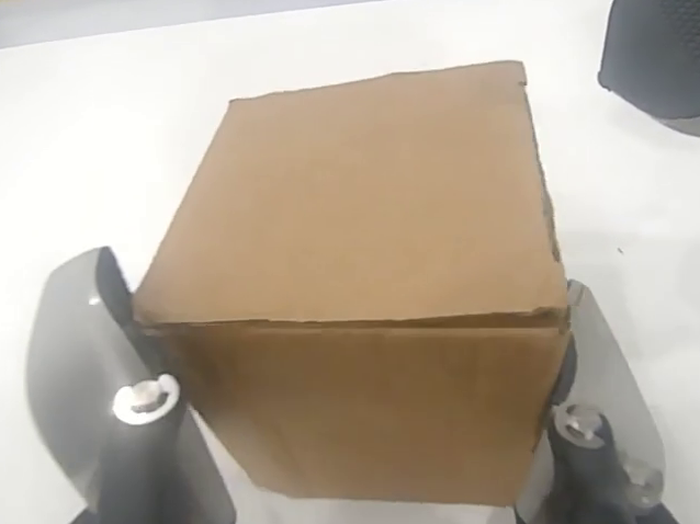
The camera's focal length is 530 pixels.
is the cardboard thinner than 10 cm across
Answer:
Yes
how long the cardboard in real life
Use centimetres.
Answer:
About 10.9 cm
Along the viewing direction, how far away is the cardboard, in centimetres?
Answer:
About 9.4 cm
